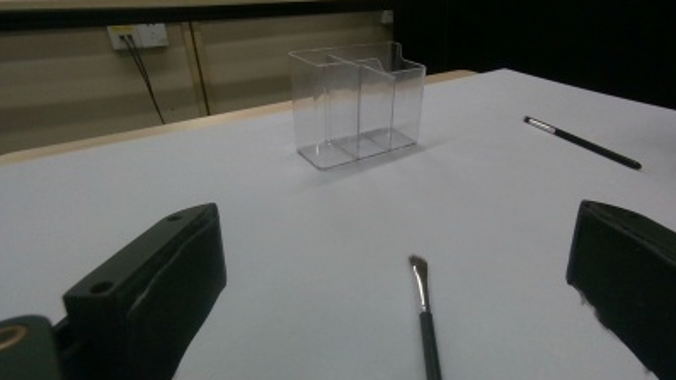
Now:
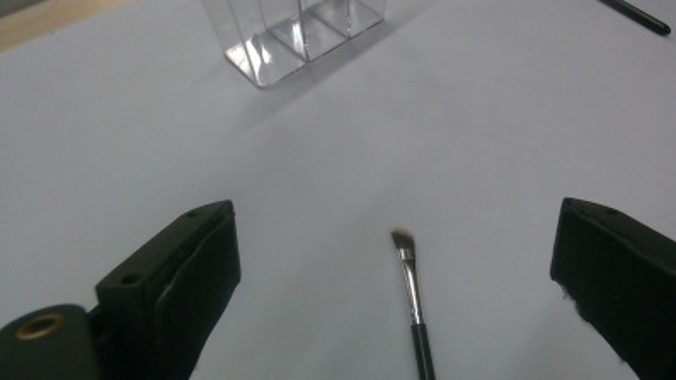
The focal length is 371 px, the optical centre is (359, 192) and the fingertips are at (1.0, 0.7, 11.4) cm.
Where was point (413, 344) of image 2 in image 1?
[420, 329]
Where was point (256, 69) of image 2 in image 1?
[320, 155]
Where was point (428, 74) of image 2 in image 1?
[447, 173]
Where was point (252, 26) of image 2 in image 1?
[322, 137]
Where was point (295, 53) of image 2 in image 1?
[349, 153]
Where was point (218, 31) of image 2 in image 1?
[298, 134]
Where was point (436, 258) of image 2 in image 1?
[446, 275]
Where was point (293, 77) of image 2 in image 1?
[345, 166]
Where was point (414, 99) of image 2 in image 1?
[436, 185]
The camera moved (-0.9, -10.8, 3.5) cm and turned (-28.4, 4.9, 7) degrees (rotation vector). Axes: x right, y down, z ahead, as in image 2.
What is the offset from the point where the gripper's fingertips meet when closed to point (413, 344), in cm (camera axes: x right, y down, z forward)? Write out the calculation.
In image 1: (420, 329)
Lens distortion: small
With the camera's turn undone = (420, 329) rotated by (28.4, -4.9, -7) degrees = (389, 133)
Shift in y = 133 - 344 = -211 px
Pixels from centre = 133 - 192 = -59 px
Depth = (focal length × move down - pixels from centre × move ahead) / shift = (371 × (-10.8) - (-59) × 3.5) / (-211) = (-4006.8 - (-206.5)) / (-211) = -3800.3 / (-211) = 18.0 cm
Right of the camera = (x - centre x) × depth / focal length = (413 - 359) × 18.0 / 371 = 2.6 cm
Down from the camera = (y - centre y) × depth / focal length = (344 - 192) × 18.0 / 371 = 7.4 cm
From the fingertips = (right, down, depth) - fingertips = (2.6, 7.4, 18.0) - (1.0, 0.7, 11.4) = (1.6, 6.7, 6.6) cm
Would the fingertips close on that exact spot? no
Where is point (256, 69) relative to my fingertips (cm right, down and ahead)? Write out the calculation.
In image 1: (320, 155)
Lens distortion: small
With the camera's turn undone = (320, 155) rotated by (28.4, -4.9, -7) degrees = (258, -52)
Shift in y = -52 - 69 = -121 px
Pixels from centre = -52 - 192 = -244 px
Depth = (focal length × move down - pixels from centre × move ahead) / shift = (371 × (-10.8) - (-244) × 3.5) / (-121) = (-4006.8 - (-854)) / (-121) = -3152.8 / (-121) = 26.1 cm
Right of the camera ≈ -7.3 cm
Down from the camera ≈ -8.8 cm
From the fingertips = (right, down, depth) - fingertips = (-7.3, -8.8, 26.1) - (1.0, 0.7, 11.4) = (-8.3, -9.5, 14.7) cm
Would the fingertips close on that exact spot? no
